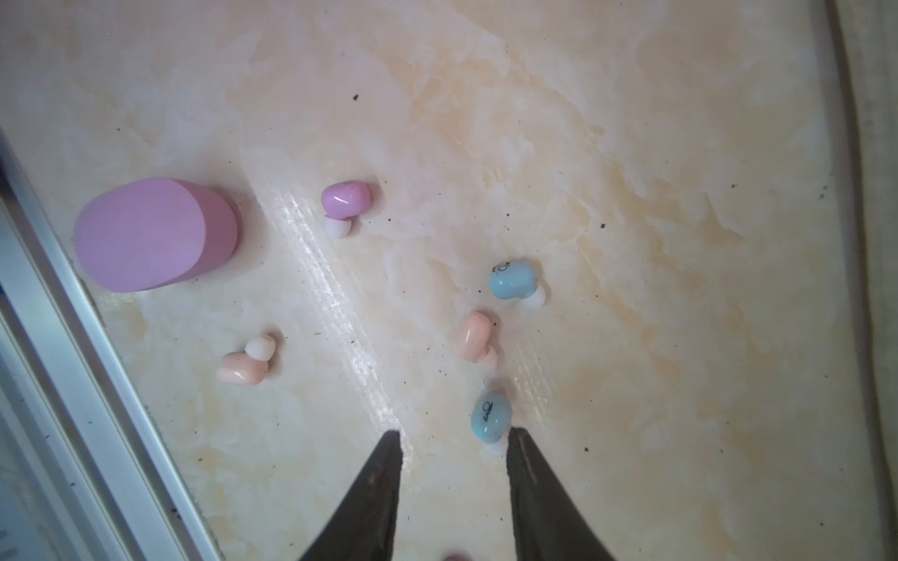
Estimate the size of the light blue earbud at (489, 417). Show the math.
Real span ≈ 2.1 cm
Edge pixels: (476, 436), (504, 398)
Apparent span = √((504 - 476)² + (436 - 398)²) = 47 px
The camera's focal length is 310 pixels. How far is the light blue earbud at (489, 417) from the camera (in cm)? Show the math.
Depth = focal length · real span / apparent span = 310 · 2.1 / 47 = 13.9 cm
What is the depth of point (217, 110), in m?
0.149
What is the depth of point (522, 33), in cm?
14.2
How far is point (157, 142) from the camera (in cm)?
15.1
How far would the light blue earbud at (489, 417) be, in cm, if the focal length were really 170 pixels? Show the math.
Depth = focal length · real span / apparent span = 170 · 2.1 / 47 = 7.6 cm
